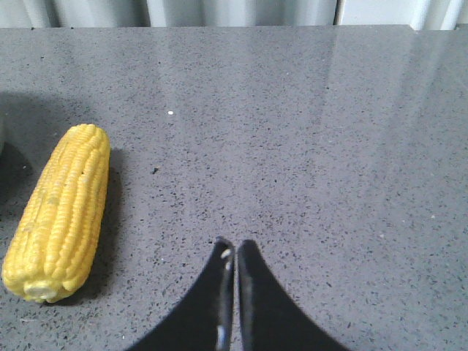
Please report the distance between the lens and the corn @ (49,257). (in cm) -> 21.4 cm
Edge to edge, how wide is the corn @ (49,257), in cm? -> 5.0 cm
